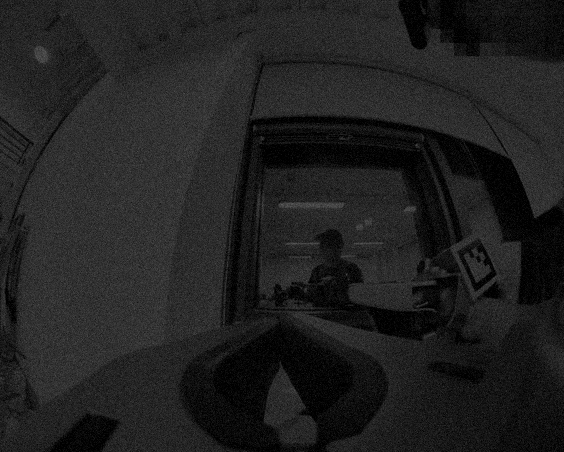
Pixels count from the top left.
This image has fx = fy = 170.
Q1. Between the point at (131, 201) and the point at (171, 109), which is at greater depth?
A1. point at (171, 109)

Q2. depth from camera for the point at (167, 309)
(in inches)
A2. 9.3

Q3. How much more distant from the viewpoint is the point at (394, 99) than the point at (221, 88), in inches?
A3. 9.7

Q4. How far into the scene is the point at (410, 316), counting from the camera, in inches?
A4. 6.8

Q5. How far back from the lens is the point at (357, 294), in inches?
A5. 7.0

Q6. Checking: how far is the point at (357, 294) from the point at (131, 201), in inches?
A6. 18.9

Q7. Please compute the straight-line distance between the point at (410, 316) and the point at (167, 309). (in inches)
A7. 14.7

